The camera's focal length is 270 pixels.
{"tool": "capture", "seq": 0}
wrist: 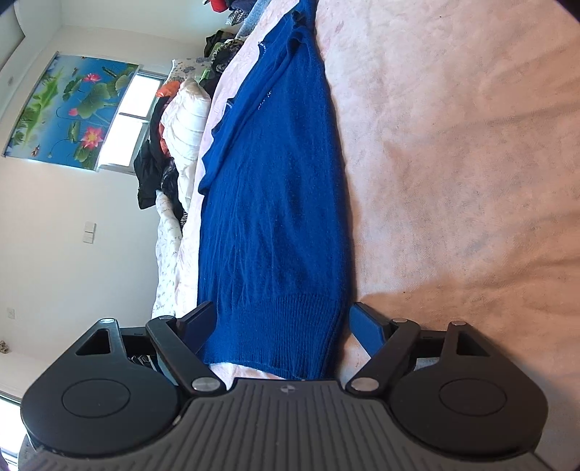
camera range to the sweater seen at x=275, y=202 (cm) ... 25
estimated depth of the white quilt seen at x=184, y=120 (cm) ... 81
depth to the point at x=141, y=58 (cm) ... 197
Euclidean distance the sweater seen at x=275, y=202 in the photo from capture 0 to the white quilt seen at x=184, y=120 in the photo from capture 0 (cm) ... 76
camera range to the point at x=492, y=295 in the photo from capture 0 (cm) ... 9
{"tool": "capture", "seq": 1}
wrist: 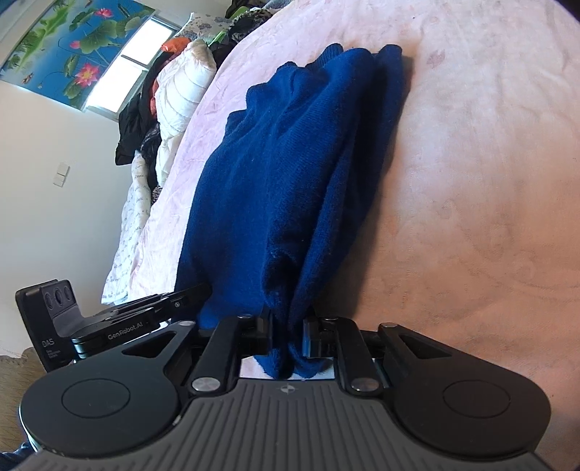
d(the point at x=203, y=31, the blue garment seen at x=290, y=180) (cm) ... 225
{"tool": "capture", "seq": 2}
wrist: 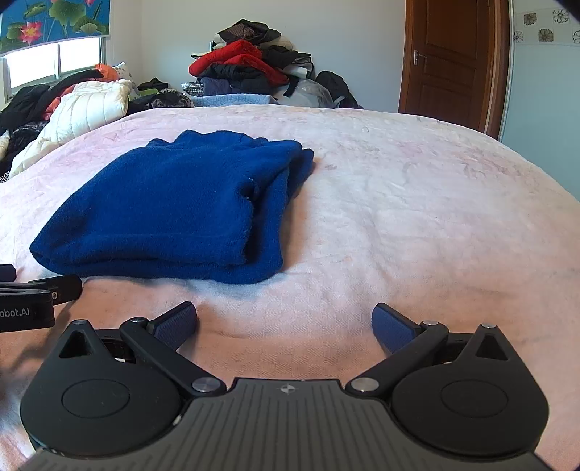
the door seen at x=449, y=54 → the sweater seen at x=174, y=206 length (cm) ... 237
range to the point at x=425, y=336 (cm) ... 8
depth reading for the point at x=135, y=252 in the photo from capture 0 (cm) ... 194
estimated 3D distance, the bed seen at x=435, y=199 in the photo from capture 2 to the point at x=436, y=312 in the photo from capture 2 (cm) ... 16
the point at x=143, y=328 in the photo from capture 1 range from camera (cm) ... 19
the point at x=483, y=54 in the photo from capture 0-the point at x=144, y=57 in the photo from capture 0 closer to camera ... point at x=483, y=54 in the photo from capture 0
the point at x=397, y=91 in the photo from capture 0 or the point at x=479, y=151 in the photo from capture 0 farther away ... point at x=397, y=91 in the photo from capture 0
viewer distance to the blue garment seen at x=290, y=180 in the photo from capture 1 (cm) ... 14
